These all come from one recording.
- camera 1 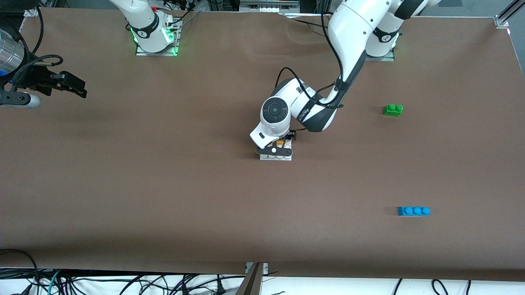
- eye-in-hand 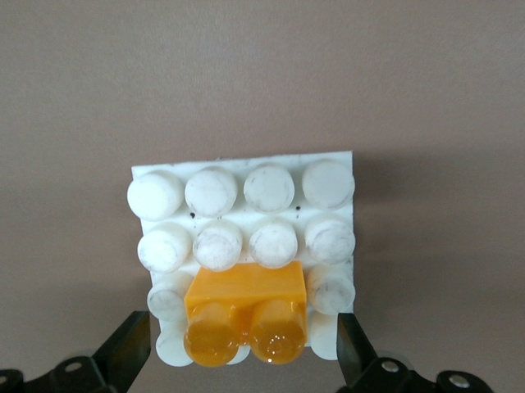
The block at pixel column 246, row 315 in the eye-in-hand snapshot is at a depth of 16.3 cm.
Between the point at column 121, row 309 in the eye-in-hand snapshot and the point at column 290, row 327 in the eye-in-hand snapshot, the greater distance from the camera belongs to the point at column 121, row 309 in the eye-in-hand snapshot.
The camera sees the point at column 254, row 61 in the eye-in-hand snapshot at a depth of 17.5 cm.
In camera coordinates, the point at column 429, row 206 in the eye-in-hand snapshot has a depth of 19.1 cm.
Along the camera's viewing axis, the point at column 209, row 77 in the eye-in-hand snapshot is 17.8 cm out.
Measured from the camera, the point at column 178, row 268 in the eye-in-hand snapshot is 18.5 cm away.
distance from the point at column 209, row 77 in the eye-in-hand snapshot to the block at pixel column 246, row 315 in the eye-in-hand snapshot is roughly 13.1 cm
